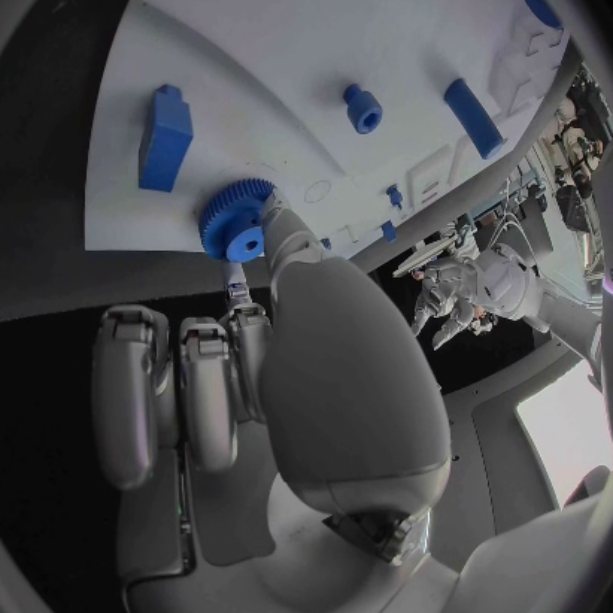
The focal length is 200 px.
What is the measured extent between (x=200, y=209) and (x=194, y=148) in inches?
1.68

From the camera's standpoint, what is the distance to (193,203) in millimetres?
105

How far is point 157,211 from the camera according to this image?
94 mm

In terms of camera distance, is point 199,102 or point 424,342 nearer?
point 199,102

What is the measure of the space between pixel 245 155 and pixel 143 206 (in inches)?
2.51

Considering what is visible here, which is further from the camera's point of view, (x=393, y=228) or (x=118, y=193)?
(x=393, y=228)

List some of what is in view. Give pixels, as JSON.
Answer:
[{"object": "blue gear", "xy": [239, 218]}]

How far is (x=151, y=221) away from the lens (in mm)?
97

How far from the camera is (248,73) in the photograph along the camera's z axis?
0.187ft

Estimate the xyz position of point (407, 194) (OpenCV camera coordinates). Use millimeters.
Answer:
(134, -114, 230)

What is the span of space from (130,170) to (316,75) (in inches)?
3.68

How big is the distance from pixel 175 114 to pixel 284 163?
0.08 metres

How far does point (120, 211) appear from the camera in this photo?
0.252ft

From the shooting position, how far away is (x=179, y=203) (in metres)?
0.10

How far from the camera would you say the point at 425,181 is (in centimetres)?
19.4

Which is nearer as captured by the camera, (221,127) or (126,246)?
(221,127)

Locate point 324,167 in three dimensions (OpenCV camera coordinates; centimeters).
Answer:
(1.4, -7.9, 13.0)

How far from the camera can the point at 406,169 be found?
0.17 metres
